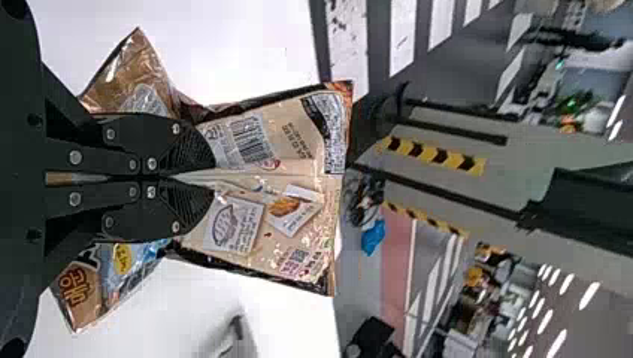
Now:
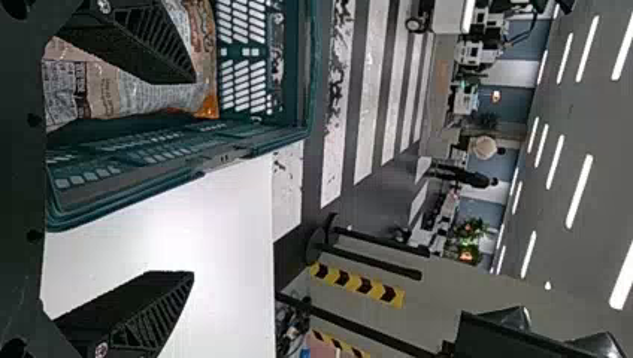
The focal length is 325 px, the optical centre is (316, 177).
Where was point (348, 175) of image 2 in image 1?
[422, 38]
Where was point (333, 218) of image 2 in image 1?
[405, 88]
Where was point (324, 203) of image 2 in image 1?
[394, 70]
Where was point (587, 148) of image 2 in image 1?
out of view
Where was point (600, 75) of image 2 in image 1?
out of view
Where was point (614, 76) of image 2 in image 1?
out of view
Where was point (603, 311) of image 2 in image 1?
out of view
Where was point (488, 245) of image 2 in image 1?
[597, 122]
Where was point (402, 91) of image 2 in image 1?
out of view
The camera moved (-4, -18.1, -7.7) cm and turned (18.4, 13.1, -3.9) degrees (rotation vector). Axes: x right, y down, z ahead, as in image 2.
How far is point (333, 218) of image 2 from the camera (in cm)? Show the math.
Same point in image 1: (405, 88)
Lens distortion: small
Corrected for the turn = (405, 88) rotated by (-18.4, -13.1, 3.9) degrees = (328, 199)
Disparity in y = 199 − 218 = -19 px
Pixels from centre = 199 − 177 = 22 px
Depth = (focal length × move down − pixels from centre × move ahead) ÷ disparity = (325 × (-18.1) − 22 × (-7.7)) ÷ (-19) = (-5882.5 − (-169.4)) ÷ (-19) = -5713.1 ÷ (-19) = 300.7 cm
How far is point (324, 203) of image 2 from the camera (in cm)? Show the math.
Same point in image 1: (394, 70)
Lens distortion: small
Corrected for the turn = (394, 70) rotated by (-18.4, -13.1, 3.9) degrees = (319, 182)
Disparity in y = 182 − 203 = -21 px
Pixels from centre = 182 − 177 = 5 px
Depth = (focal length × move down − pixels from centre × move ahead) ÷ disparity = (325 × (-18.1) − 5 × (-7.7)) ÷ (-21) = (-5882.5 − (-38.5)) ÷ (-21) = -5844 ÷ (-21) = 278.3 cm
